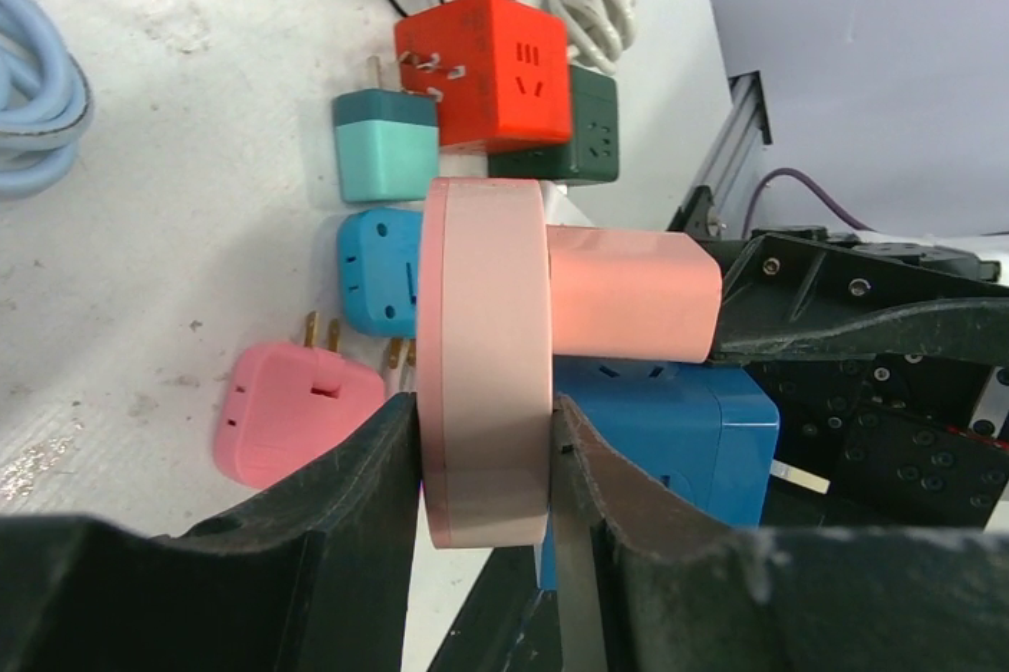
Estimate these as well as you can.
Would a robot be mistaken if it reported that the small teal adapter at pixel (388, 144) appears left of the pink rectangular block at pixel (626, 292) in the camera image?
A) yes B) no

B

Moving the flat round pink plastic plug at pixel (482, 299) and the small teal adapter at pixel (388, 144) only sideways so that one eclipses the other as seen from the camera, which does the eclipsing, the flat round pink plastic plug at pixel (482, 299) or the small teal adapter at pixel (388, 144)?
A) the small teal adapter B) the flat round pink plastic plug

B

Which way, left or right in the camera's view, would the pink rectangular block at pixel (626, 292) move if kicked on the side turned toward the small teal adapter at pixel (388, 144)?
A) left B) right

B

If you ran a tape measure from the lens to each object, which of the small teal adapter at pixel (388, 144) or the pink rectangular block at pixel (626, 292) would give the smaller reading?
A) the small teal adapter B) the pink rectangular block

B

